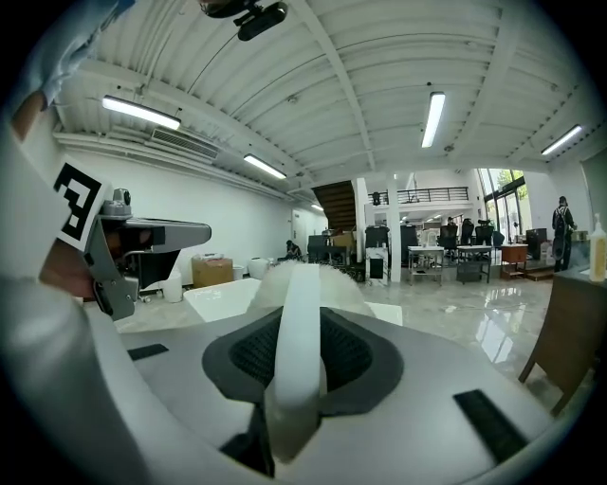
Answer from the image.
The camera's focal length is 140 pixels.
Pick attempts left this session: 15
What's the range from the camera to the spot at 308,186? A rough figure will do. ~4.0 m
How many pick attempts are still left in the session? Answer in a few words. 15 attempts
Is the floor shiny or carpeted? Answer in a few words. Shiny
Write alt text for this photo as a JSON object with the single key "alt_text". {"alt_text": "Fisheye view over a grey gripper in a large white room with desks and chairs in the background"}
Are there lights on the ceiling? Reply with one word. Yes
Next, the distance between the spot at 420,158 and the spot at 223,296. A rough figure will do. ~4.3 m
